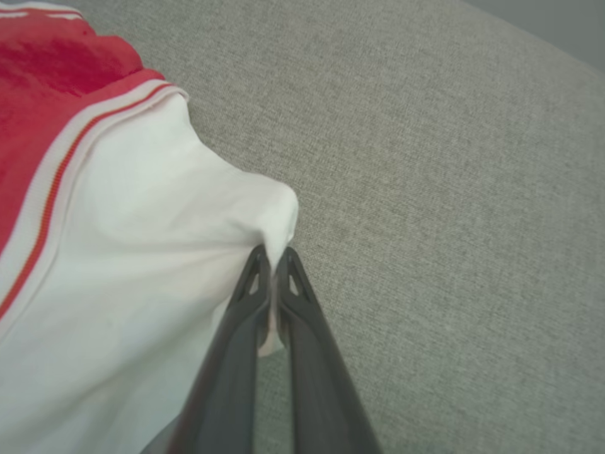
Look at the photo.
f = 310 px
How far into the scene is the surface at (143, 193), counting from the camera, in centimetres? Roughly 10.8 cm.
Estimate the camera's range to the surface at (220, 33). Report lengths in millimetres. Roughly 146 mm.
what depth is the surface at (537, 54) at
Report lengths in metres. Roughly 0.206 m.
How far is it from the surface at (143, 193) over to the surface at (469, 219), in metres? Roughly 0.142 m.
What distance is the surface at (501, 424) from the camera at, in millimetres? Roughly 129 mm.
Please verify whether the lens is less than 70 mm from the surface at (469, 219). No.
